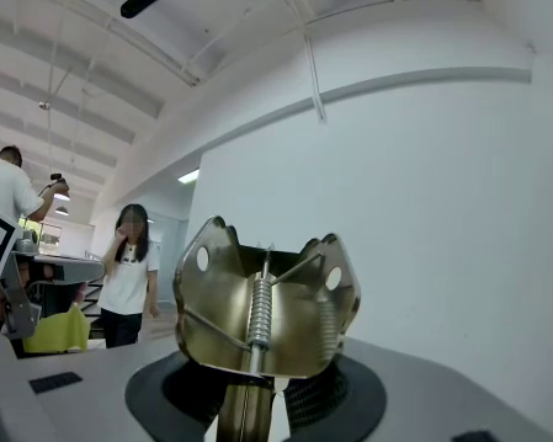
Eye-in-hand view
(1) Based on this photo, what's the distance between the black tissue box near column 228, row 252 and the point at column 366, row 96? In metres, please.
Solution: not in view
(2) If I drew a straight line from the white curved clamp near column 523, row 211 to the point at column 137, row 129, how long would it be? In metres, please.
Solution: can't see any white curved clamp
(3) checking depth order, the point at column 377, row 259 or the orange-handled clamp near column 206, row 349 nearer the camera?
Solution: can't see any orange-handled clamp
